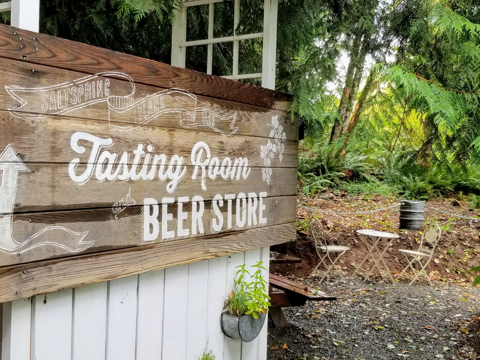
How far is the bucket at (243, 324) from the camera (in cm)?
280.0
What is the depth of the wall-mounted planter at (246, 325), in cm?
280.0
